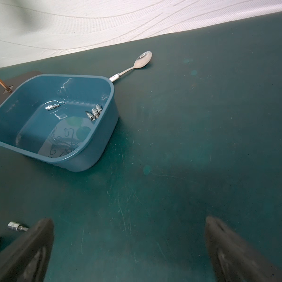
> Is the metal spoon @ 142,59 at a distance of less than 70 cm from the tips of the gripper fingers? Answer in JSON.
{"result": true}
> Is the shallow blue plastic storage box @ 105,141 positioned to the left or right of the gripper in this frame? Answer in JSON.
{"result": "left"}
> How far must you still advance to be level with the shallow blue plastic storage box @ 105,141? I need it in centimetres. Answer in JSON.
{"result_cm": 18.2}
